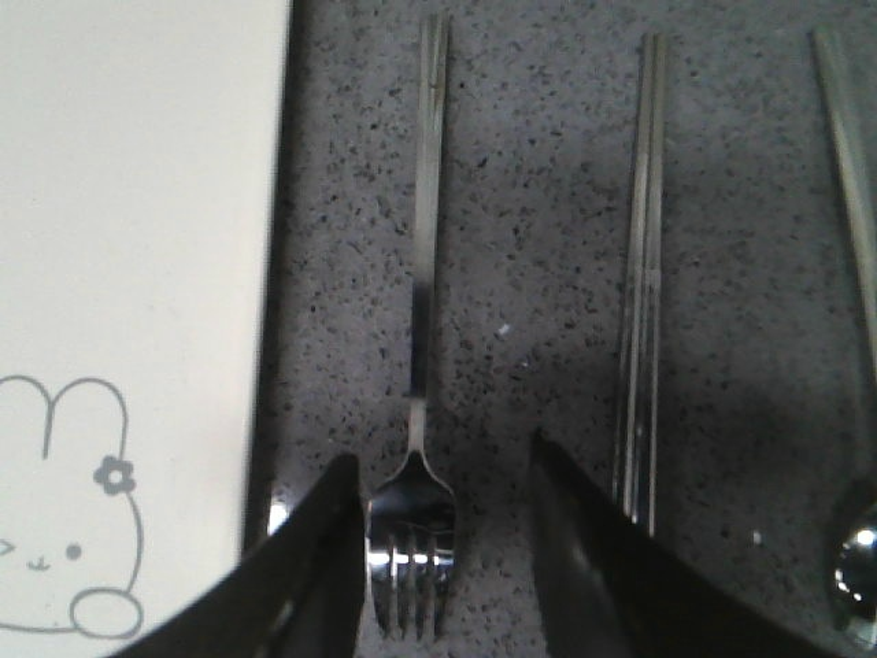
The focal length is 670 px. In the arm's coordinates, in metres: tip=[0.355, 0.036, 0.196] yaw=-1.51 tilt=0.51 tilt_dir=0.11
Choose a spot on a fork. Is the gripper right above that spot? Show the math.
Fork: pixel (409, 535)
Going straight down, the gripper lands at: (457, 465)
Error right in the image ≈ -0.013 m
Error up in the image ≈ -0.016 m
Image right, in the arm's axes = (cos(yaw), sin(yaw)) = (cos(-1.51), sin(-1.51)) = (0.061, -0.998)
Image up, in the arm's axes = (-sin(yaw), cos(yaw)) = (0.998, 0.061)
Move = error right × image right + error up × image up = -0.013 × (0.061, -0.998) + (-0.016) × (0.998, 0.061) = (-0.017, 0.012) m
Target = tip + move = (0.355, 0.036) + (-0.017, 0.012) = (0.338, 0.048) m
Length of the move = √((-0.017)² + 0.012²) = 0.021 m
Lined up (within 0.02 m)? 0.021 ≥ 0.02, so no
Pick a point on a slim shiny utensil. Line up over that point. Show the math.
Slim shiny utensil: pixel (635, 480)
Going straight down, the gripper lands at: (457, 465)
Error right in the image ≈ 0.051 m
Error up in the image ≈ -0.005 m
Image right, in the arm's axes = (cos(yaw), sin(yaw)) = (cos(-1.51), sin(-1.51)) = (0.061, -0.998)
Image up, in the arm's axes = (-sin(yaw), cos(yaw)) = (0.998, 0.061)
Move = error right × image right + error up × image up = 0.051 × (0.061, -0.998) + (-0.005) × (0.998, 0.061) = (-0.002, -0.051) m
Target = tip + move = (0.355, 0.036) + (-0.002, -0.051) = (0.353, -0.015) m
Length of the move = √((-0.002)² + (-0.051)²) = 0.051 m
Lined up before moving (within 0.02 m)? 0.051 ≥ 0.02, so no
